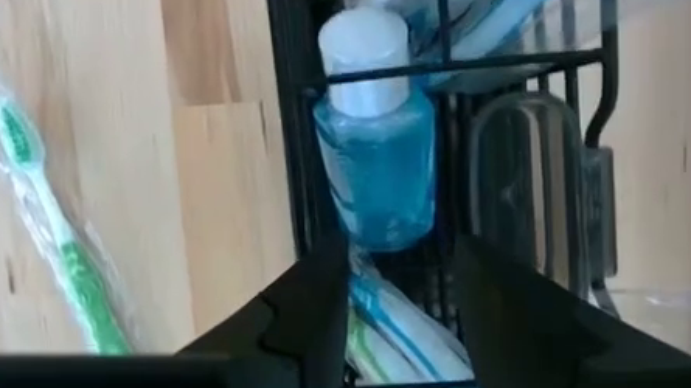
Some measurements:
Q1. If you scatter-plot the objects' pixel coordinates on matplotlib's default y-up axes without inverting them, which of the white cap at pixel column 365, row 33 or the green toothbrush at pixel column 79, row 280 is plotted lower?
A1. the white cap

Q2. Trimming the picture strip by strip from its bottom, does the white cap at pixel column 365, row 33 survive longer than the green toothbrush at pixel column 79, row 280?
A2. yes

Q3. Would denying that the white cap at pixel column 365, row 33 is to the right of the green toothbrush at pixel column 79, row 280 be a mistake?
A3. yes

Q4. If you listed the objects in the order a Hebrew reader scans a line, which comes last, the green toothbrush at pixel column 79, row 280 or the white cap at pixel column 365, row 33?
A4. the green toothbrush

